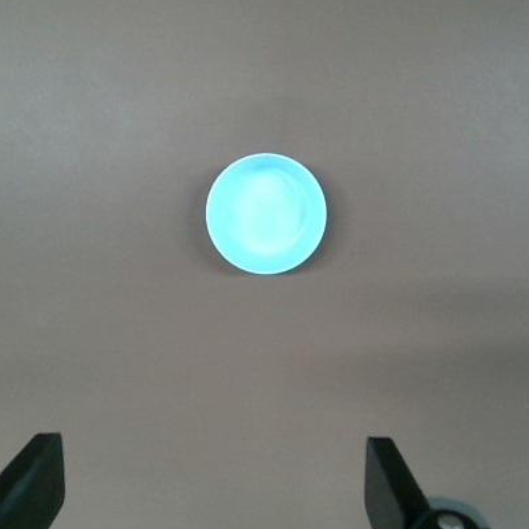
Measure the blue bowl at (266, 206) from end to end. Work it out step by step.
Actual size ≈ 12.4 cm
Edges: (266, 153), (266, 274)
Apparent size = 274 - 153 = 121 px
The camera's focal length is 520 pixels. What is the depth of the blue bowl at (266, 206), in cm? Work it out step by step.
Distance = focal length · actual size / apparent size = 520 · 12.4 / 121 = 53.3 cm
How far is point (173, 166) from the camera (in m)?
0.553
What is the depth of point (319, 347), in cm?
57.6
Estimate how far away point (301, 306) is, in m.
0.571
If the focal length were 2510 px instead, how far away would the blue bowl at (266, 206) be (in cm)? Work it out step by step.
Distance = focal length · actual size / apparent size = 2510 · 12.4 / 121 = 257.2 cm
